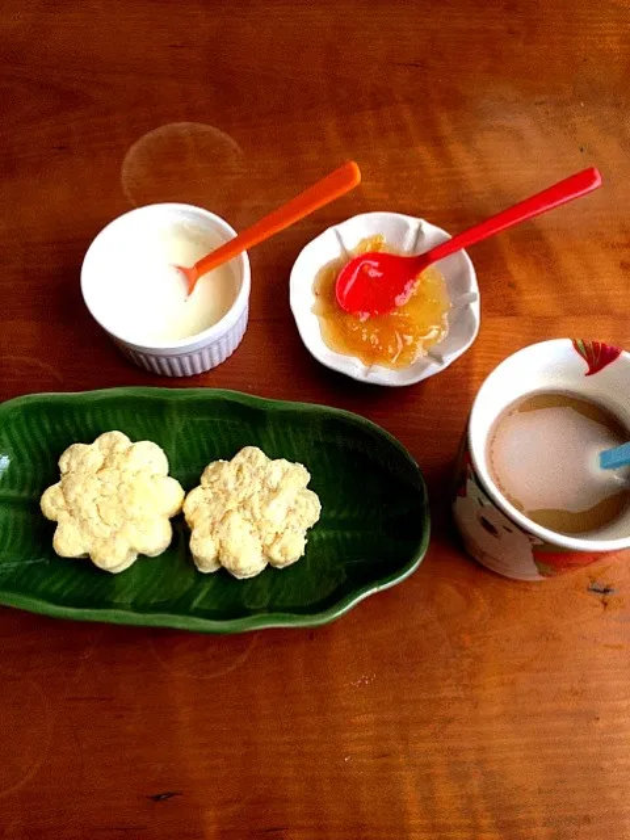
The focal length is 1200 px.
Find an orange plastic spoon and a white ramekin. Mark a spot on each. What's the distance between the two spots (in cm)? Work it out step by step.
Orange plastic spoon: at (278, 221), depth: about 51.9 cm
White ramekin: at (181, 348), depth: about 51.8 cm
Gap in the image plane: about 6.9 cm
Depth gap = 51.9 - 51.8 = 0.1 cm
Total distance = sqrt(gap in the image plane^2 + depth gap^2) = sqrt(6.9^2 + 0.1^2) = 6.9 cm
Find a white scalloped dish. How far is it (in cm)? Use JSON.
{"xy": [403, 243], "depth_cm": 57.3}
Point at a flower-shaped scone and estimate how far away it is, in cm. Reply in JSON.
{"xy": [113, 502], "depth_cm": 50.9}
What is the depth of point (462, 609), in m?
0.519
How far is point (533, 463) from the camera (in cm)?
49.6
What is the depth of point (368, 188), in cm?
59.4
